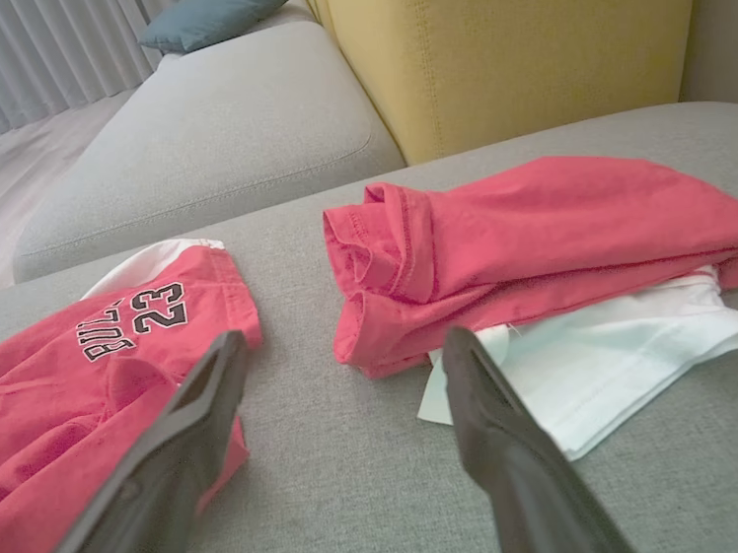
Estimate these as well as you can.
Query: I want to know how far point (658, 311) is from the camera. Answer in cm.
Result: 22.2 cm
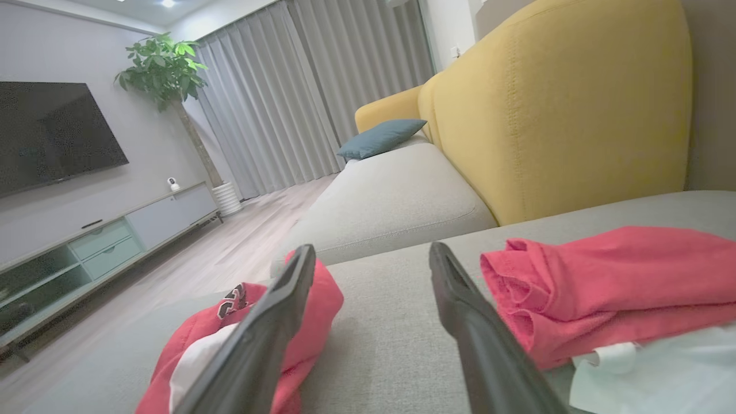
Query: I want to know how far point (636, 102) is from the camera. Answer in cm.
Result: 42.1 cm
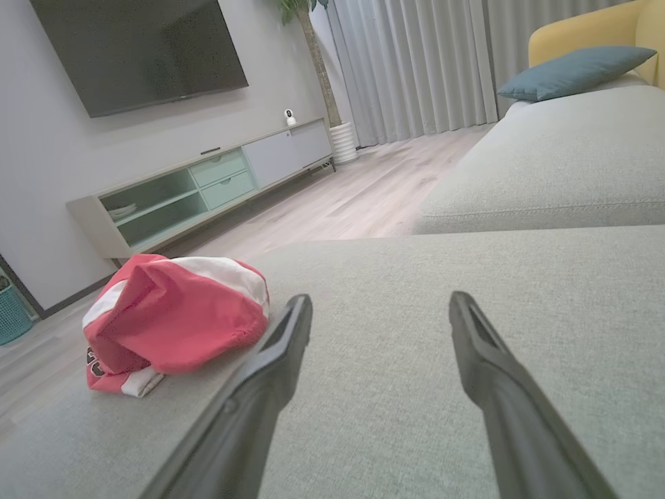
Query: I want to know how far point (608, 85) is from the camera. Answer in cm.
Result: 126.9 cm
